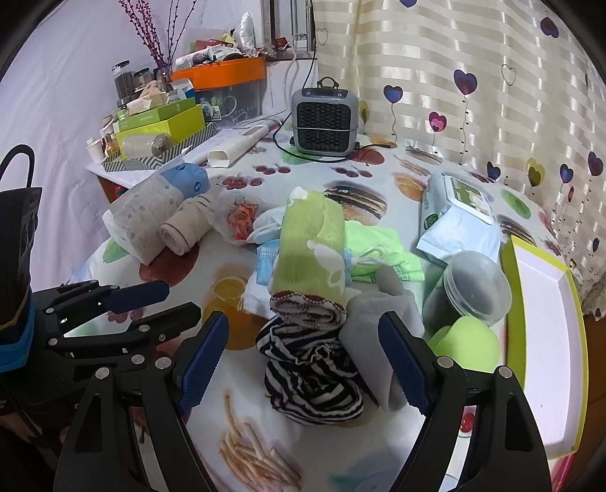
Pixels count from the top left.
in the picture how much farther away the beige rolled bandage at 186,227 is than the rolled green towel at 311,257
Roughly is fine.
Answer: around 80 millimeters
Tell me which of the green ball at 470,344 and the wipes pack at 458,216 sits nearer to the lens.
Answer: the green ball
How far is it from the black-and-white striped cloth at 311,379 over to the rolled green towel at 311,257? Roughly is fine.
Answer: around 82 millimeters
